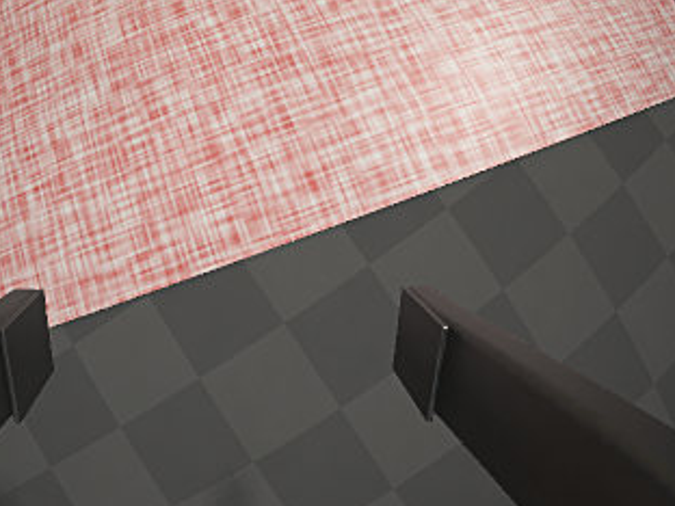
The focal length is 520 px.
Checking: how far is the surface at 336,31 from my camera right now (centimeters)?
24.2
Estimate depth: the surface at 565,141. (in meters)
0.240
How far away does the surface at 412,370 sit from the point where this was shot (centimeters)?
11.4
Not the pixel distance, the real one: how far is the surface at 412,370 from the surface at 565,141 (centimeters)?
17.8
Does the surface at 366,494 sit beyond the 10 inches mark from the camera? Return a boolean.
False
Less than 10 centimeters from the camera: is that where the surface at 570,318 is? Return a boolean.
False
